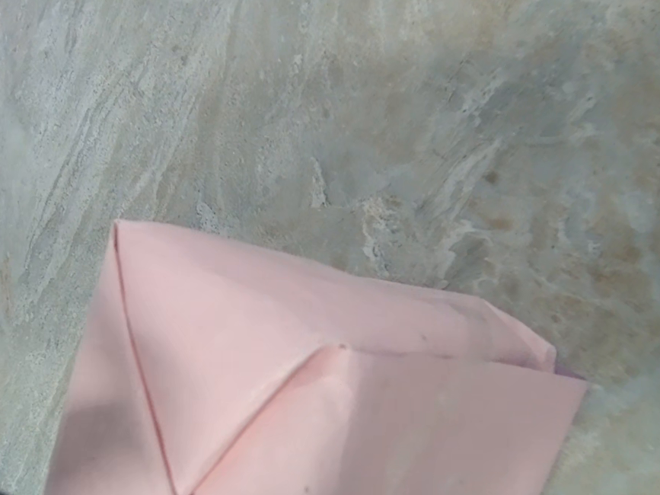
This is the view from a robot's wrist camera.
The point at (81, 194) closer than 0.2 m to the lens?
(1) Yes
(2) No
(2) No
distance the point at (13, 375) and the point at (283, 122)
(1) 0.301 m
(2) 1.446 m
(3) 0.660 m
(1) 0.301 m
Tell me the distance between the camera and the point at (13, 375).
(1) 0.383 m
(2) 0.180 m
(1) 0.383 m
Distance from camera: which is greater, the point at (283, 122) or the point at (171, 108)?
(1) the point at (283, 122)
(2) the point at (171, 108)
(2) the point at (171, 108)
How far back from the lens is the point at (199, 85)?
(1) 0.159 m
(2) 0.040 m
(3) 0.316 m
(4) 0.080 m
(3) 0.316 m
between the point at (320, 0) and the point at (493, 129) which is further from camera
(1) the point at (493, 129)
(2) the point at (320, 0)
(2) the point at (320, 0)
